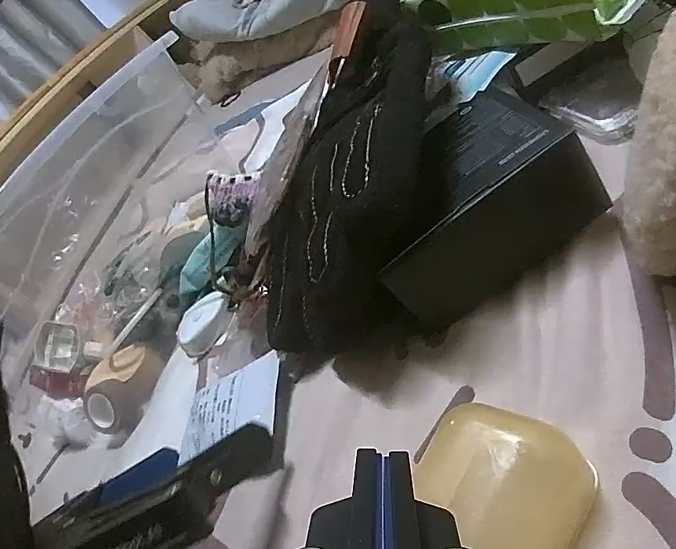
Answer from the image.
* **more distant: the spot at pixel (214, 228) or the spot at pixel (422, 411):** The spot at pixel (214, 228)
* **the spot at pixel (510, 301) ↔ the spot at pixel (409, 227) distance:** 5 centimeters
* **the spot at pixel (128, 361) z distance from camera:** 39 centimeters
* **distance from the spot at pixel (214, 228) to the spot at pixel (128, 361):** 14 centimeters
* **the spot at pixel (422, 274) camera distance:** 19 centimeters
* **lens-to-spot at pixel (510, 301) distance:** 20 centimeters
